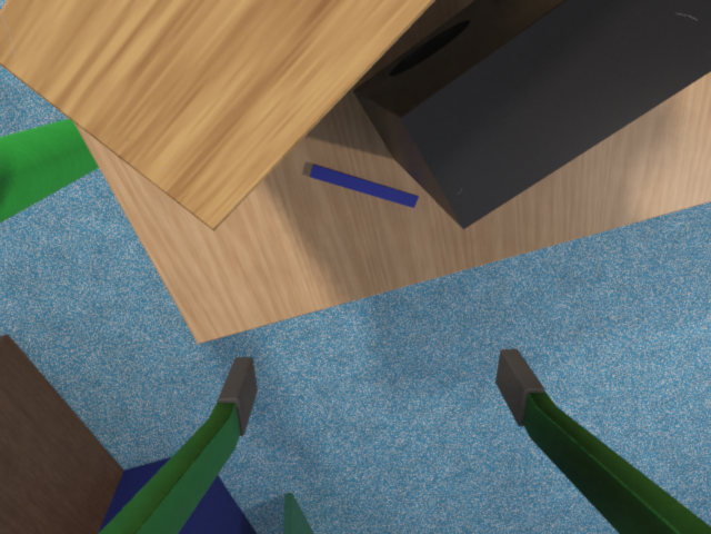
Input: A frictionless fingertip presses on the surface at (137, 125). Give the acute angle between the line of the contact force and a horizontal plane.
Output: 90°.
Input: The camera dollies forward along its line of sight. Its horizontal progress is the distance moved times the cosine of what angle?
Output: 61°.
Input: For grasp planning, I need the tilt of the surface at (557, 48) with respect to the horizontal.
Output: 0°.
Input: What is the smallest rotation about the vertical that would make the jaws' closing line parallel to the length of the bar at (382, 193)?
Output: 20°.
